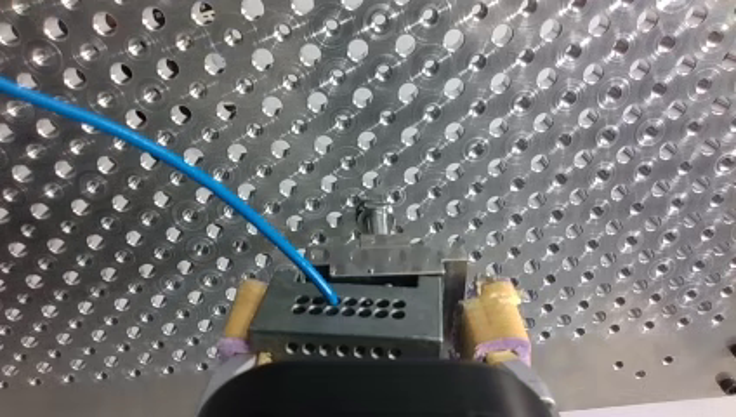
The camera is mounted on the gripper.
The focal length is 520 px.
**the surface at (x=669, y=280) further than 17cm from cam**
Yes.

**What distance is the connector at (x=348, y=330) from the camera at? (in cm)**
11

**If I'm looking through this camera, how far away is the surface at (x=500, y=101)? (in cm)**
23

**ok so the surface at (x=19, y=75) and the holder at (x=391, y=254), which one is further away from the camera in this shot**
surface at (x=19, y=75)

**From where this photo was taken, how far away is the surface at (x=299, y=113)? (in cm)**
23

